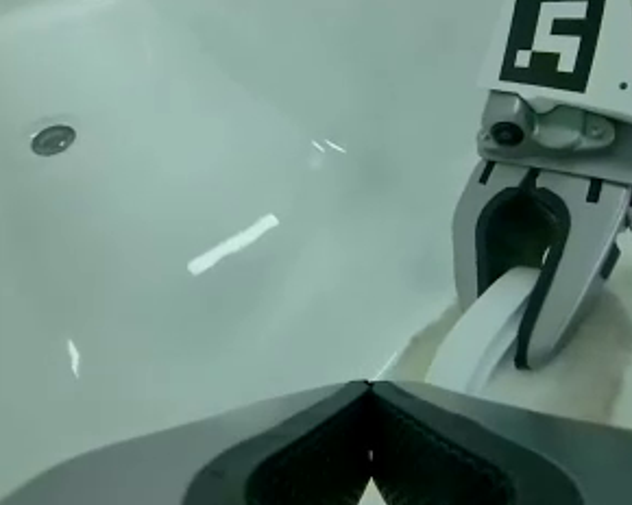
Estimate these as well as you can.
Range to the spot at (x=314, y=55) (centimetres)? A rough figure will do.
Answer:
I'd say 45 centimetres.
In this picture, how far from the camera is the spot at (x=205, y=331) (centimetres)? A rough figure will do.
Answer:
I'd estimate 34 centimetres.
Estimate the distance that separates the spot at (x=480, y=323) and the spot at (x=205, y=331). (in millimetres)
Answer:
Straight line: 277 millimetres.
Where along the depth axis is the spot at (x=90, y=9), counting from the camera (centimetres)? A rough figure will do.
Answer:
62 centimetres, roughly.
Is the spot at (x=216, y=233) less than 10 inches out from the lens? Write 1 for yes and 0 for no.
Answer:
0
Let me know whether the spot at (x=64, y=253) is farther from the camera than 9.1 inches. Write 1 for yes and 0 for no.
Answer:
1
